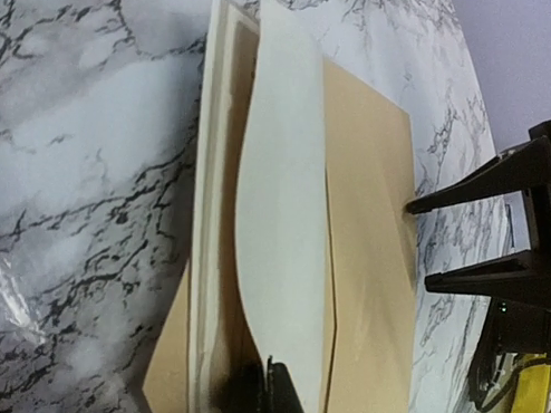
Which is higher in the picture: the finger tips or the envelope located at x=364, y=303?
The envelope located at x=364, y=303 is higher in the picture.
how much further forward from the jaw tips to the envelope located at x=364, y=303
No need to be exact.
Still 0.05 meters.
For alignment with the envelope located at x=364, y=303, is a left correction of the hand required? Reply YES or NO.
NO.
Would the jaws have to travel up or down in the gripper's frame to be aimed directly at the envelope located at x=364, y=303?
The gripper should go down.
